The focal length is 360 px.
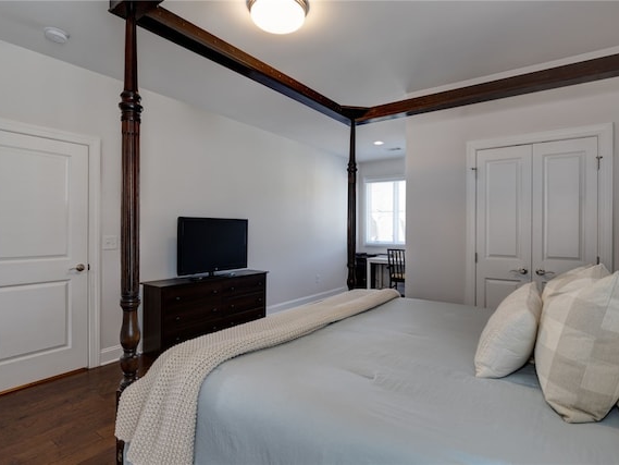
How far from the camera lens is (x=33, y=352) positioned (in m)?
2.81

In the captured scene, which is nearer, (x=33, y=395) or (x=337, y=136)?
(x=33, y=395)

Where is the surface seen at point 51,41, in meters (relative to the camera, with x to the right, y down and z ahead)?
(-1.89, -1.39, 2.65)

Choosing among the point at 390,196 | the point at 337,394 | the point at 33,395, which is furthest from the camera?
the point at 390,196

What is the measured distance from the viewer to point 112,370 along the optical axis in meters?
3.07

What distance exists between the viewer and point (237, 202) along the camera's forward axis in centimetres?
452

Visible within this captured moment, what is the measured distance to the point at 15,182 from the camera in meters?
2.72

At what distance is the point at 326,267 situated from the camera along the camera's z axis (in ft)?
20.3

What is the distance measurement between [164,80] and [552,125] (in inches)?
132

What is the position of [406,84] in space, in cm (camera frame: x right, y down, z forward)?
(89, -136, 326)

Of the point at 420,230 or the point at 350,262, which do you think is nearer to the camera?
the point at 350,262

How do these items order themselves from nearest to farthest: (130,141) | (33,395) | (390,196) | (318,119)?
(130,141), (33,395), (318,119), (390,196)

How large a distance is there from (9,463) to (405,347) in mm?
2115

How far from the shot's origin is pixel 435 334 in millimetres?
1711

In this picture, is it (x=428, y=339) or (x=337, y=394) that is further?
(x=428, y=339)

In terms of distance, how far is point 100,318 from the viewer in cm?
319

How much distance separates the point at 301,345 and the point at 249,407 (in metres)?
0.44

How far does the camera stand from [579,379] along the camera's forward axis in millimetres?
961

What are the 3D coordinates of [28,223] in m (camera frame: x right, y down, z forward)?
(-2.16, -0.07, 2.79)

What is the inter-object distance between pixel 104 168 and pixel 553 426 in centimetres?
354

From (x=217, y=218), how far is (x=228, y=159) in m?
0.79

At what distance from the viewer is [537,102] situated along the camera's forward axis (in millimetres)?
2926

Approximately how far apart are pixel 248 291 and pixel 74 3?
2893 millimetres
